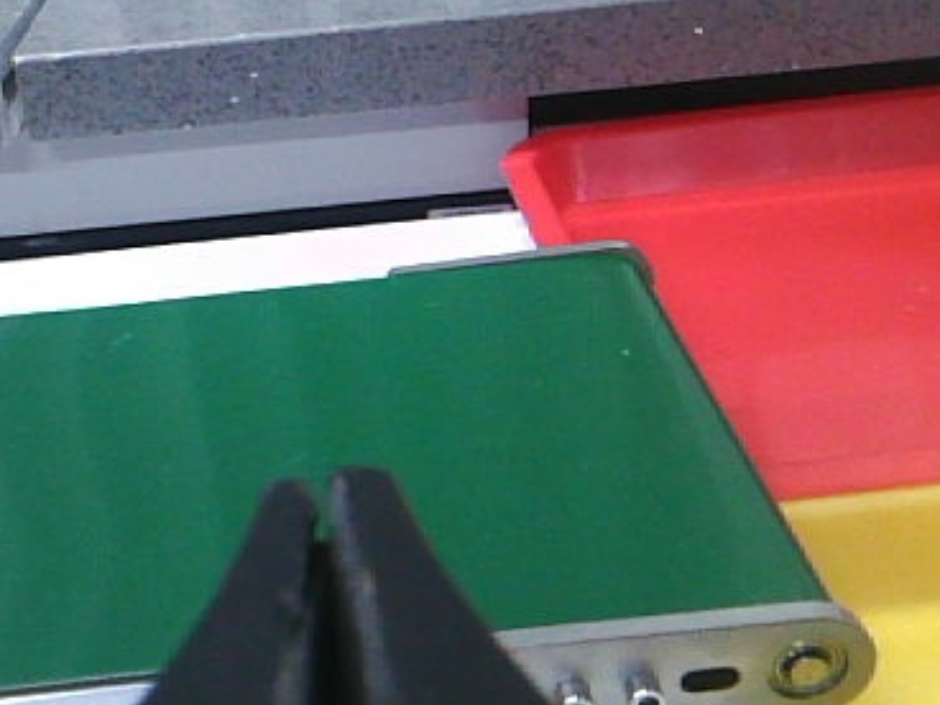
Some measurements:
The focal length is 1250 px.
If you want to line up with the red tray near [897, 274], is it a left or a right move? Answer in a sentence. Measured against the claw, the red tray lies right.
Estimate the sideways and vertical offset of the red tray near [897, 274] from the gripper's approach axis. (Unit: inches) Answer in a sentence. The alignment correction needed for the red tray near [897, 274] in the gripper frame is 8.6 in to the right and 4.5 in down.
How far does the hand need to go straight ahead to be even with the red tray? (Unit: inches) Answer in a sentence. The gripper's remaining advance to be level with the red tray is 13.9 in.
